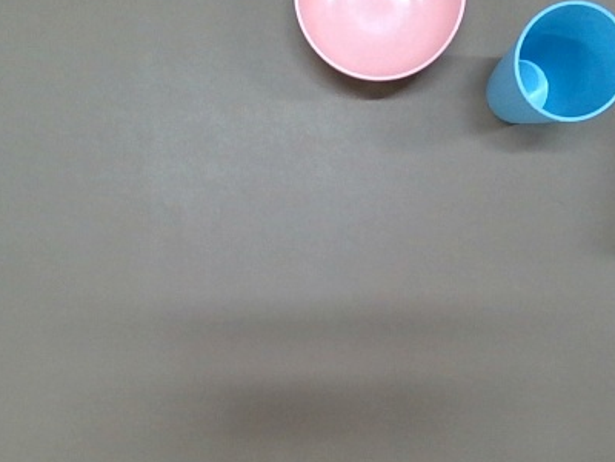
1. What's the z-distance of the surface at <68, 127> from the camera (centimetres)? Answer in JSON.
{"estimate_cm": 52.9}
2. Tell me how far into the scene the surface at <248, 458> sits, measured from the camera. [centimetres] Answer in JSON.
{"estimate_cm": 54.1}
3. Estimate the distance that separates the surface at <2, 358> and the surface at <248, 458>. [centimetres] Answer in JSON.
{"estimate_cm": 24.7}
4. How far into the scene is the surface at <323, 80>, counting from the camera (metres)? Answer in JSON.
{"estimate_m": 0.534}
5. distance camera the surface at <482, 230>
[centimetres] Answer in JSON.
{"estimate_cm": 54.1}
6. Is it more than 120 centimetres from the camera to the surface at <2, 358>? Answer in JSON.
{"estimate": false}
